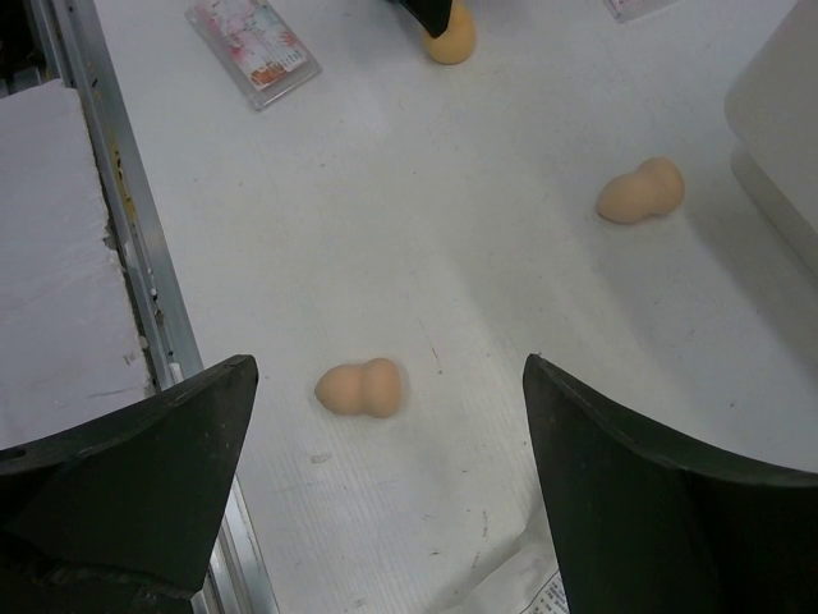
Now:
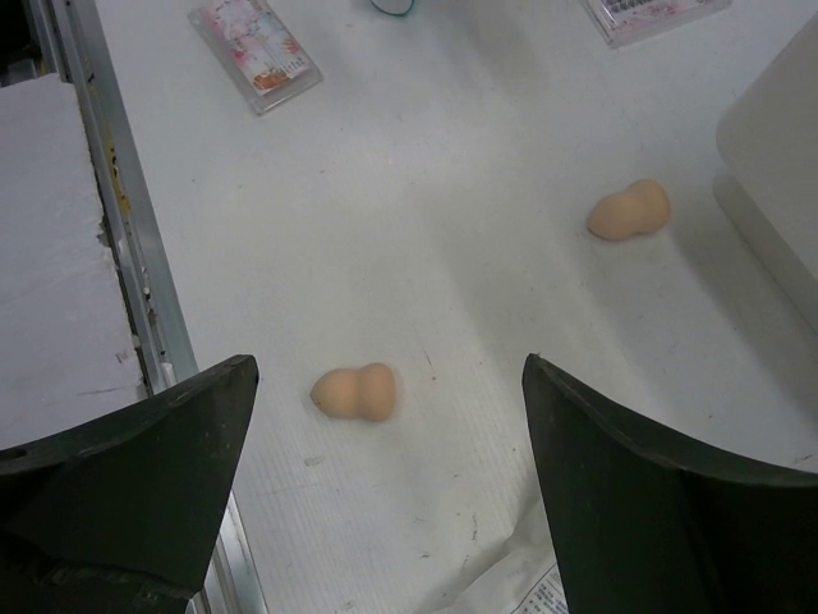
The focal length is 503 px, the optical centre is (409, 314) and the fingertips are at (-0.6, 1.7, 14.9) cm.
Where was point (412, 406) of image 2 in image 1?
[418, 400]
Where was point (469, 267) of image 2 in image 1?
[474, 258]
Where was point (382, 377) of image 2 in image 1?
[387, 373]
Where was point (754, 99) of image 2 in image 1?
[763, 64]
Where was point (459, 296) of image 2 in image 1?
[464, 287]
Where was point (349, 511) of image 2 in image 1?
[357, 508]
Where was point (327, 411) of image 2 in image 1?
[332, 407]
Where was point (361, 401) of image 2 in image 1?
[366, 397]
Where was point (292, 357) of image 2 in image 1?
[296, 354]
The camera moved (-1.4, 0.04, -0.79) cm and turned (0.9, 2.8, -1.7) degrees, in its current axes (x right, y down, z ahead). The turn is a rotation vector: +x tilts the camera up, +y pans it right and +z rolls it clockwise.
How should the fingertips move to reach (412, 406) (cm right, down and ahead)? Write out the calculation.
Match in image 1: (418, 400)
Lens distortion: small
Without the rotation = (418, 400) rotated by (-0.9, -2.8, 1.7) degrees = (391, 408)
Parallax in x = 391 − 412 = -21 px
Pixels from centre = 391 − 409 = -18 px
Depth = (focal length × move right − pixels from centre × move ahead) ÷ parallax = (503 × (-1.4) − (-18) × (-0.79)) ÷ (-21) = (-704.2 − 14.22) ÷ (-21) = -718.42 ÷ (-21) = 34.2 cm
Right of the camera = (x − centre x) × depth ÷ focal length = (412 − 409) × 34.2 ÷ 503 = 0.2 cm
Down from the camera = (y − centre y) × depth ÷ focal length = (406 − 314) × 34.2 ÷ 503 = 6.3 cm
From the fingertips = (right, down, depth) − fingertips = (0.2, 6.3, 34.2) − (-0.6, 1.7, 14.9) = (0.8, 4.6, 19.3) cm
If I closed now, would that point be between the fingertips? no
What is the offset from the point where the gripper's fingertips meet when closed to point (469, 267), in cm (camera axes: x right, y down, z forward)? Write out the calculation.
Match in image 1: (474, 258)
Lens distortion: small
Without the rotation = (474, 258) rotated by (-0.9, -2.8, 1.7) degrees = (451, 268)
Parallax in x = 451 − 469 = -18 px
Pixels from centre = 451 − 409 = 42 px
Depth = (focal length × move right − pixels from centre × move ahead) ÷ parallax = (503 × (-1.4) − 42 × (-0.79)) ÷ (-18) = (-704.2 − (-33.18)) ÷ (-18) = -671.02 ÷ (-18) = 37.3 cm
Right of the camera = (x − centre x) × depth ÷ focal length = (469 − 409) × 37.3 ÷ 503 = 4.4 cm
Down from the camera = (y − centre y) × depth ÷ focal length = (267 − 314) × 37.3 ÷ 503 = -3.5 cm
From the fingertips = (right, down, depth) − fingertips = (4.4, -3.5, 37.3) − (-0.6, 1.7, 14.9) = (5.0, -5.2, 22.4) cm
If I closed now, would that point be between the fingertips? no
